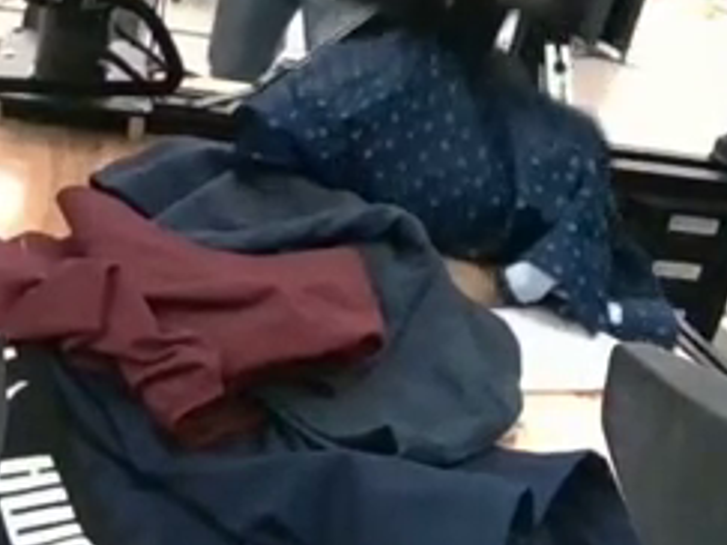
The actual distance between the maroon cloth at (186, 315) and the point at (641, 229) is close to 67 cm.
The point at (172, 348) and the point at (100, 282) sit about 5 cm from each other.
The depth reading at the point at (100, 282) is 43 cm.
